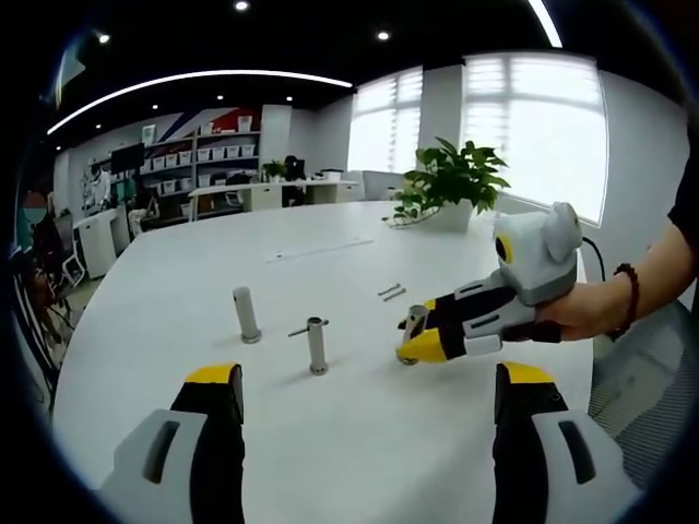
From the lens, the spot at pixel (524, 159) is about 1.8 m away.
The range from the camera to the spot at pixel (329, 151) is 4.9 m.
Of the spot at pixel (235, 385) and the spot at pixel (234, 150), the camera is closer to the spot at pixel (235, 385).
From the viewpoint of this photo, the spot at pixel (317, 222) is 0.8 m away.
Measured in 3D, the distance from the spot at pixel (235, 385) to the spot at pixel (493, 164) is 0.9 m.
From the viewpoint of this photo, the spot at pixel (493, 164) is 0.7 m away.
